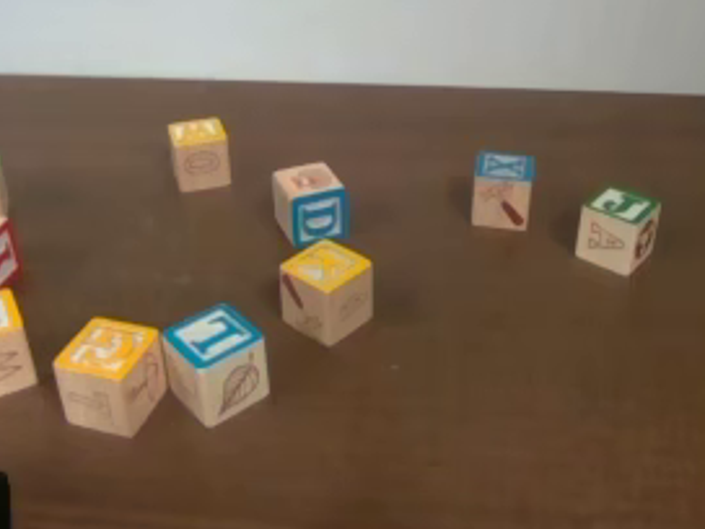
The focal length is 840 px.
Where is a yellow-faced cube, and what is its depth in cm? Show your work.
Pixel: (325, 273)
Endpoints: (326, 242), (326, 343)
Apparent size = 343 - 242 = 101 px
Actual size ≈ 4.6 cm
Distance from the camera = focal length * actual size / apparent size = 840 * 4.6 / 101 = 38.3 cm
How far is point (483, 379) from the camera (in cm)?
36.1
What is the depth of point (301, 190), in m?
0.436
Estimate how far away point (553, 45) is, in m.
0.622
